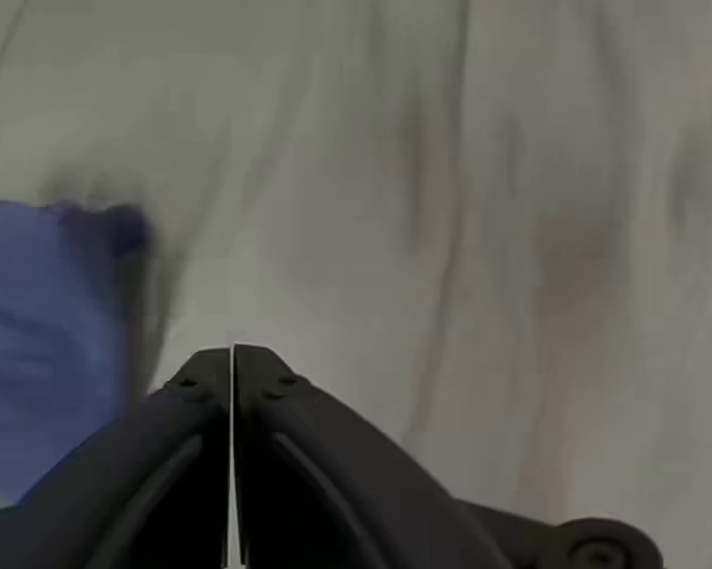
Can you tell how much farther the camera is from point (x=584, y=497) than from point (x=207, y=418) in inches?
3.3 inches.
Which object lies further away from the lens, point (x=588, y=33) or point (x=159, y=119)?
Point (x=159, y=119), it's more distant.
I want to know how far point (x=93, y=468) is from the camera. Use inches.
Around 2.7 inches.
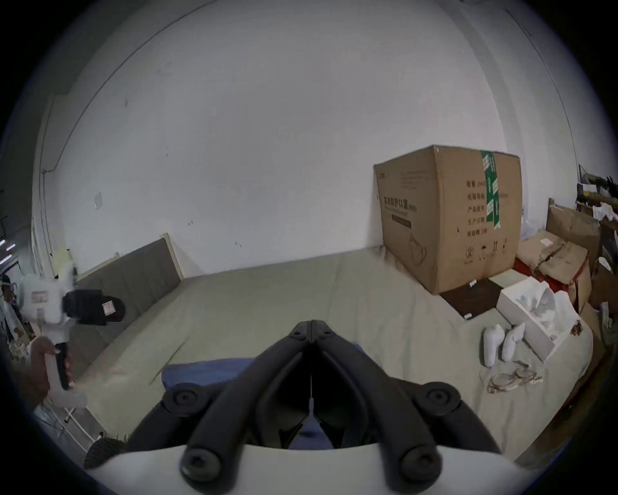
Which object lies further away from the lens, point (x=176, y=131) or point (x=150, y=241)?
Point (x=150, y=241), it's more distant.
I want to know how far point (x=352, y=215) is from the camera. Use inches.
Around 42.3 inches.
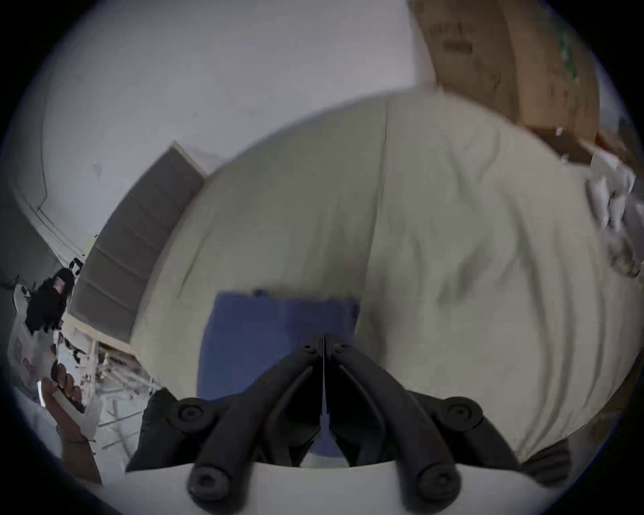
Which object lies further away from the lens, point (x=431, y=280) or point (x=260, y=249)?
Point (x=260, y=249), it's more distant.
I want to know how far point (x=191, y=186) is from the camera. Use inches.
Around 38.3 inches.
